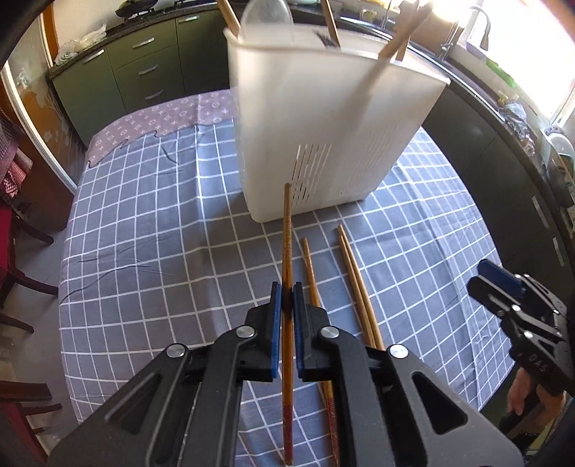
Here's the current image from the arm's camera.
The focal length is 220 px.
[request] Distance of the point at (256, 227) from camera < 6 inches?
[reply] no
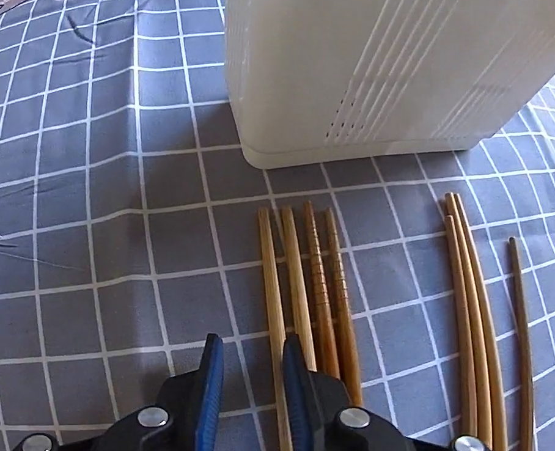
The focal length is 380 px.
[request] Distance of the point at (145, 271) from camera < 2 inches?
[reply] no
